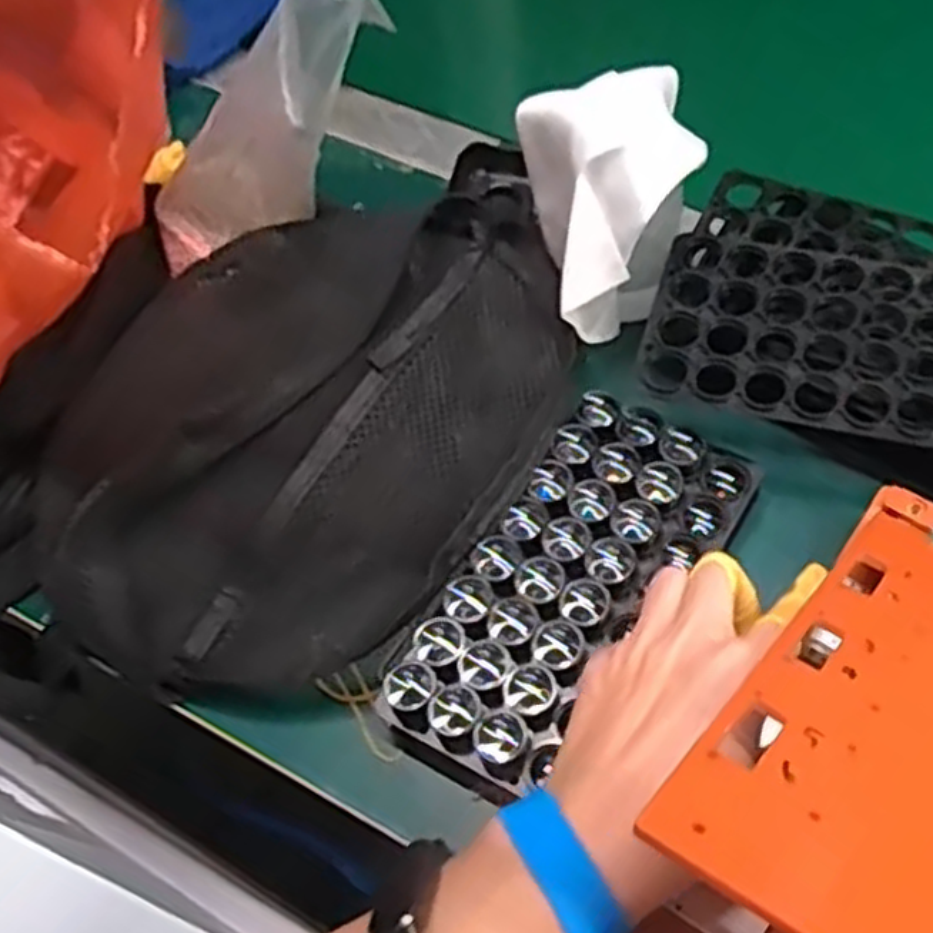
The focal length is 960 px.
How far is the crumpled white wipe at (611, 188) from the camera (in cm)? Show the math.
Edge pixels: (549, 90), (609, 342)
Actual size ~ 13.1 cm
Size in pixels = sqrt((609 - 549)**2 + (342 - 90)**2) = 259 px
Depth = focal length * actual size / size in pixels = 960 * 13.1 / 259 = 48.6 cm
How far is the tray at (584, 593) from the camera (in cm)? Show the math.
Edge pixels: (685, 428), (434, 769)
Actual size ~ 19.9 cm
Size in pixels = sqrt((685 - 434)**2 + (769 - 428)**2) = 423 px
Depth = focal length * actual size / size in pixels = 960 * 19.9 / 423 = 45.2 cm
